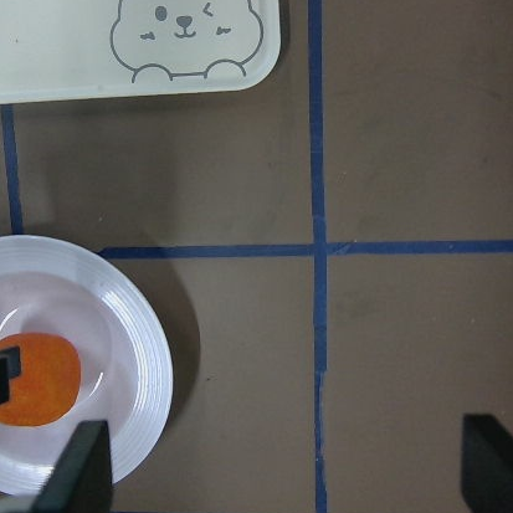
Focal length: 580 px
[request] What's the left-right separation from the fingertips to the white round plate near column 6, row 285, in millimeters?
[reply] About 199 millimeters to the left.
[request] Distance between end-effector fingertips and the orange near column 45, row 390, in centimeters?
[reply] Close to 31.6 centimeters.
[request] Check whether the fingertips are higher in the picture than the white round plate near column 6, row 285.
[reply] No.
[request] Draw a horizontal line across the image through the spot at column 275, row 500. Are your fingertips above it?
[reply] Yes.
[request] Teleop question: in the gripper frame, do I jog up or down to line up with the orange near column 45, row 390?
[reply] Move down.
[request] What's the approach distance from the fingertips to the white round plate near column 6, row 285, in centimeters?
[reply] Still 29.9 centimeters.
